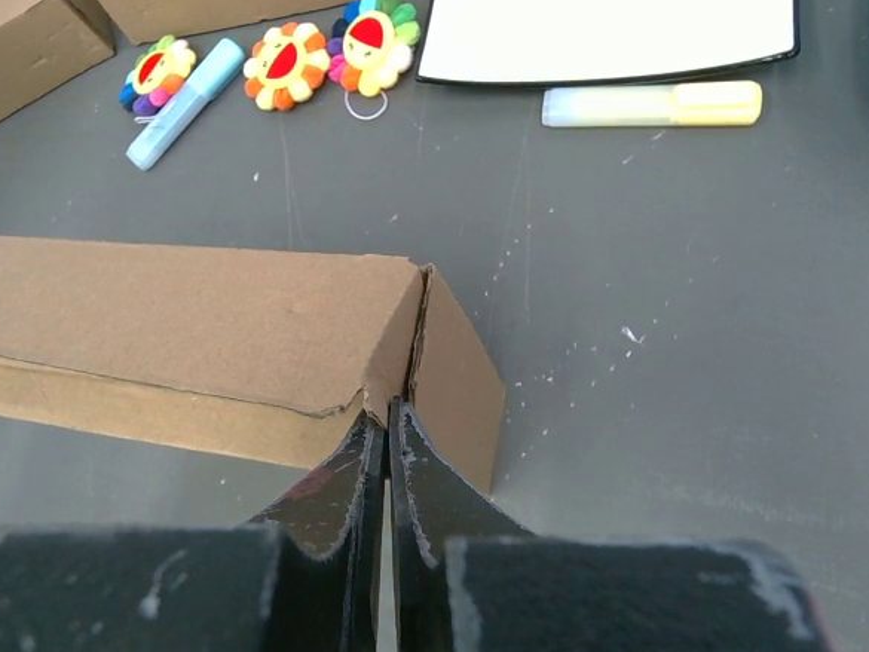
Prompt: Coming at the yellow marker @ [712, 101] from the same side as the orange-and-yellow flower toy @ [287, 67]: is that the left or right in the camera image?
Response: Left.

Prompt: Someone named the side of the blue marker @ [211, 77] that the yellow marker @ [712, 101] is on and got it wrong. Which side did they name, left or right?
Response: Left.

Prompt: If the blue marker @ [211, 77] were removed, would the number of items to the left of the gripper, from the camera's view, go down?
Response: Yes.

